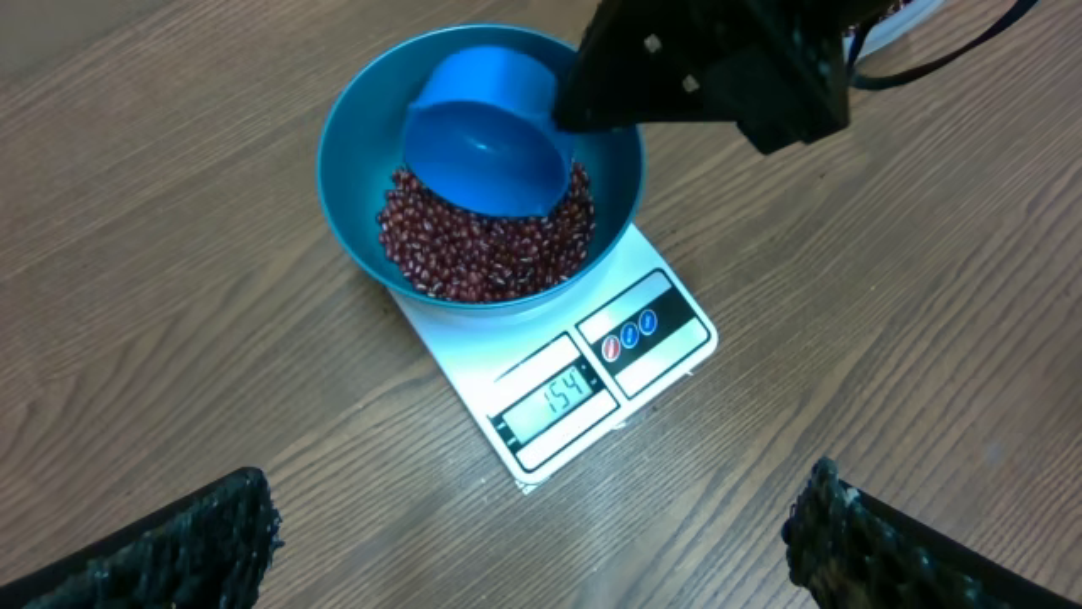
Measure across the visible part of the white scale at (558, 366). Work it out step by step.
Physical size: about 15.1 cm
Edge pixels: (460, 394), (660, 256)
Size in pixels = sqrt((660 - 460)^2 + (394 - 256)^2) = 243 px
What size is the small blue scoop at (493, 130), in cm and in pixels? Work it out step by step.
Physical size: about 7.9 cm
Edge pixels: (408, 113), (574, 146)
Size in pixels = sqrt((574 - 408)^2 + (146 - 113)^2) = 169 px
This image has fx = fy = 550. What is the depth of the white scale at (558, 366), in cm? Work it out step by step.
Depth = focal length * physical size / size in pixels = 550 * 15.1 / 243 = 34.2 cm
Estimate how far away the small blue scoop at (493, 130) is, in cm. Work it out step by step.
Depth = focal length * physical size / size in pixels = 550 * 7.9 / 169 = 25.7 cm
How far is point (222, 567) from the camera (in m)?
0.083
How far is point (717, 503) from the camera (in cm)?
32.1
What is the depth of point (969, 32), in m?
0.448
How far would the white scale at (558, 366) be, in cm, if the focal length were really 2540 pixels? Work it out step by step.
Depth = focal length * physical size / size in pixels = 2540 * 15.1 / 243 = 157.8 cm
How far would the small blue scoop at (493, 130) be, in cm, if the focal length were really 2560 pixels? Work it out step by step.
Depth = focal length * physical size / size in pixels = 2560 * 7.9 / 169 = 119.7 cm
